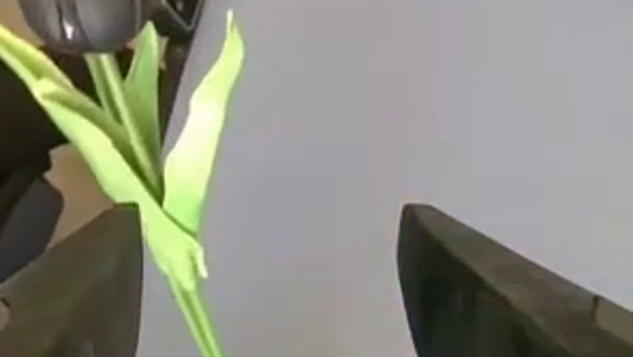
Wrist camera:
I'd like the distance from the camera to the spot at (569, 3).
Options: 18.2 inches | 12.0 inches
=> 18.2 inches
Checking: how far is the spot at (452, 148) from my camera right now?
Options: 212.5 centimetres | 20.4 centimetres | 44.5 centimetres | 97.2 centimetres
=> 44.5 centimetres
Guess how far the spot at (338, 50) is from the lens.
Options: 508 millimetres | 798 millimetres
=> 508 millimetres
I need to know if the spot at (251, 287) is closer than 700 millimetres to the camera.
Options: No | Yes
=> Yes
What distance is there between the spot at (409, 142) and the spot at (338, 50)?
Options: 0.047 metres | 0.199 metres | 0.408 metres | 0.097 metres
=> 0.097 metres
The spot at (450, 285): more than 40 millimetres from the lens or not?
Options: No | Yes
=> Yes
